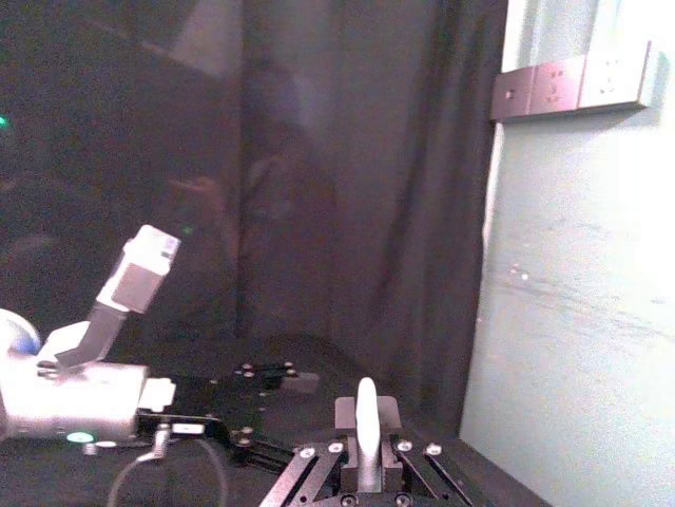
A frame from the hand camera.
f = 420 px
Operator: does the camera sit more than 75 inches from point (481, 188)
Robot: Nope
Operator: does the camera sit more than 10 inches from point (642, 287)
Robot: Yep
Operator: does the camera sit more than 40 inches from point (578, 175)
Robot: Nope
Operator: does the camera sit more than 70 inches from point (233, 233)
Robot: Nope
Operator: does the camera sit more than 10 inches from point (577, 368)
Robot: Yep
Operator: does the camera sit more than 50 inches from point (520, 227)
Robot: Nope
